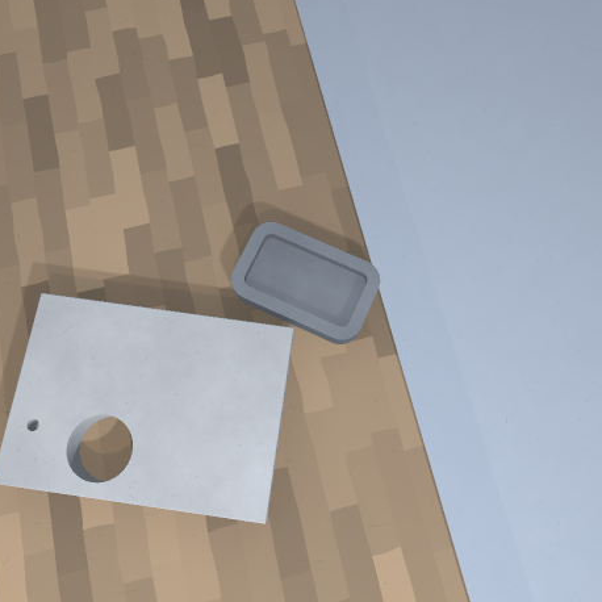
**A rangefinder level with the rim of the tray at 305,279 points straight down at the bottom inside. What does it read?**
0.8 cm

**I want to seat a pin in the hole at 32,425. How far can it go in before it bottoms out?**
1.3 cm

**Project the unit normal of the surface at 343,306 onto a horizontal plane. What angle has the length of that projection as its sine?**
0 deg

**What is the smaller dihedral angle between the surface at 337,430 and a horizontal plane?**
0 deg

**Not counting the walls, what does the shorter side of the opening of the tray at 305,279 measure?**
4.1 cm

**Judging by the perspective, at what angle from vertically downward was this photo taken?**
15 deg

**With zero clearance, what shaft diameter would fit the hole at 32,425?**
0.7 cm

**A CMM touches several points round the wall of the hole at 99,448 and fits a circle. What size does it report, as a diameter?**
4.1 cm

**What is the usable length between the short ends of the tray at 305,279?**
7.7 cm

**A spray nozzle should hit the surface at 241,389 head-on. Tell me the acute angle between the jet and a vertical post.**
0 deg

